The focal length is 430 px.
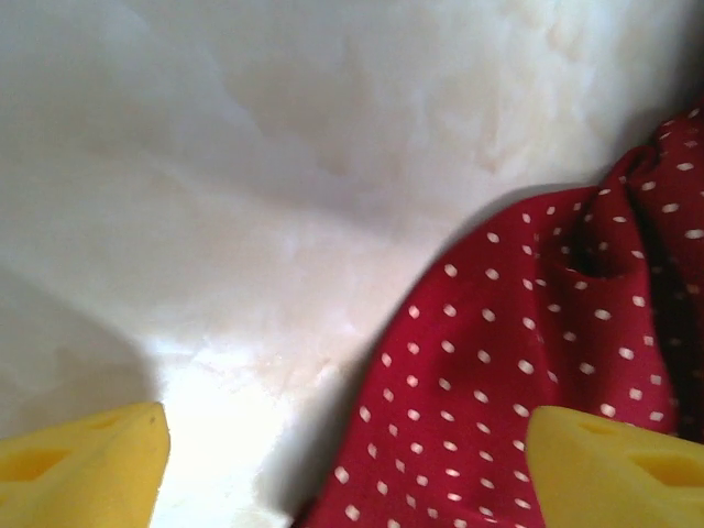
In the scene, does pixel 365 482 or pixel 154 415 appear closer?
pixel 154 415

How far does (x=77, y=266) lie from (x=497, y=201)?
0.120 m

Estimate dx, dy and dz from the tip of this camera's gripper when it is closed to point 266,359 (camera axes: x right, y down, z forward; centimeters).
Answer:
(-2.1, -1.1, 1.8)

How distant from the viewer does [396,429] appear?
5.32 inches

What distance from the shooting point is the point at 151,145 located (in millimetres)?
85

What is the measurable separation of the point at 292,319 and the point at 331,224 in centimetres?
2.7

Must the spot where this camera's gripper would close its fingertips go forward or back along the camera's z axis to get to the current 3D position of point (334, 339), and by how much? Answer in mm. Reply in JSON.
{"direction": "forward", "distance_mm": 28}

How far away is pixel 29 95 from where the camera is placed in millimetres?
73

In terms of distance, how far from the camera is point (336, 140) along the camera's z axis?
0.345 ft

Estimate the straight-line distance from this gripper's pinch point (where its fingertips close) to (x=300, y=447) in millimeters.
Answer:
40

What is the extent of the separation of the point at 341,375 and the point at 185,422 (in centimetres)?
4.4

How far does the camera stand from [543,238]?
150mm

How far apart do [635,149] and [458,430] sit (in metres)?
0.124

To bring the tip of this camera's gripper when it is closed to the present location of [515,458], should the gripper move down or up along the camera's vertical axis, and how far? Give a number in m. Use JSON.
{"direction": "down", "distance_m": 0.028}

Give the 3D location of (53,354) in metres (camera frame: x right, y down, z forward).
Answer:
(-0.058, 0.017, 0.085)

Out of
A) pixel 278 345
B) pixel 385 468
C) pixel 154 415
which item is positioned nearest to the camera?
pixel 154 415

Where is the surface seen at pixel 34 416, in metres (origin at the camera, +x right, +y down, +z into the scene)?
(-0.063, 0.030, 0.087)

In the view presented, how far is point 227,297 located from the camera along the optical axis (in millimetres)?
102

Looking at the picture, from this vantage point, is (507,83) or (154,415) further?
(507,83)

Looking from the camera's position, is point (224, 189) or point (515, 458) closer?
point (224, 189)

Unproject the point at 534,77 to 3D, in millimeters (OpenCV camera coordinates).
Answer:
(60, -60, 135)

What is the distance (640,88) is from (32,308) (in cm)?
21.1

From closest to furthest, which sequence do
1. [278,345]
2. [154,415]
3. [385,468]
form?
[154,415] < [278,345] < [385,468]

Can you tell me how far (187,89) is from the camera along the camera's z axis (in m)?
0.085

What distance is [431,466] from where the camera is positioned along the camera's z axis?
0.141 meters

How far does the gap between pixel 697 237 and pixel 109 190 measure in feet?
0.536

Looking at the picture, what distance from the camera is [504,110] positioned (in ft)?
0.433
